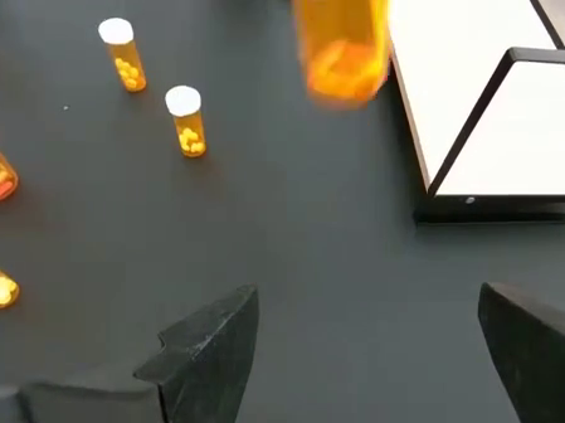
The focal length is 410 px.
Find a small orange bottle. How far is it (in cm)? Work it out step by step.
Position in the image: (342, 25)
Edges: (300, 53), (388, 53)
Span in the image = 388 - 300 = 88 px
Physical span ≈ 3.7 cm
Depth = focal length · physical span / span in the image = 410 · 3.7 / 88 = 17.2 cm
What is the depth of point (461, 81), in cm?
41.0
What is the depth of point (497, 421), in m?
0.297
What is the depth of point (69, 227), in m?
0.324
